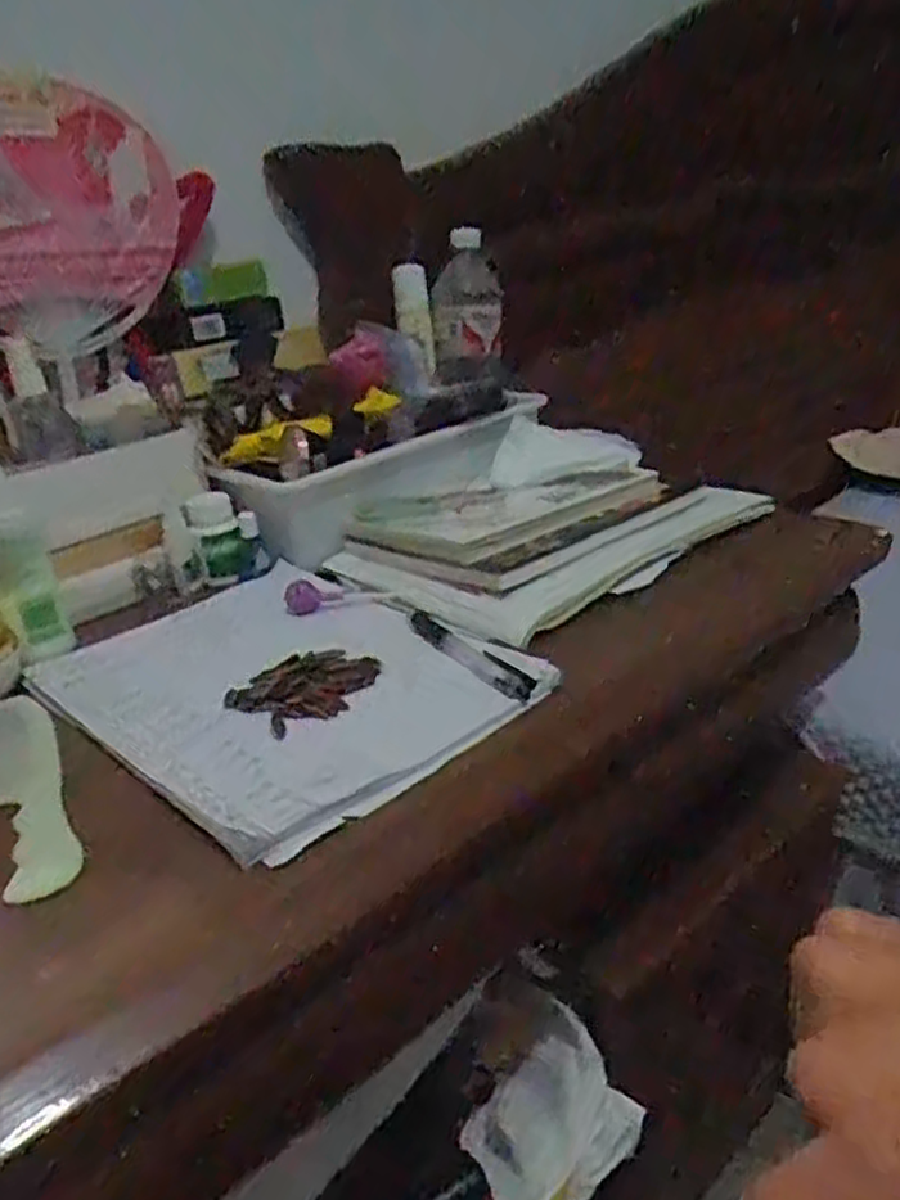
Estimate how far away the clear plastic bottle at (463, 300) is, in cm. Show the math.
Opposite edges: (466, 226), (466, 373)
Real size: about 14.7 cm
Size in the image = 373 - 226 = 147 px
Focal length: about 940 px
Distance from the camera = focal length * real size / size in the image = 940 * 14.7 / 147 = 94.0 cm
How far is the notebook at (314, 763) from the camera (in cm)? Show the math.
Opposite edges: (28, 684), (558, 671)
Real size: about 32.7 cm
Size in the image = sqrt((558 - 28)^2 + (684 - 671)^2) = 530 px
Distance from the camera = focal length * real size / size in the image = 940 * 32.7 / 530 = 58.0 cm
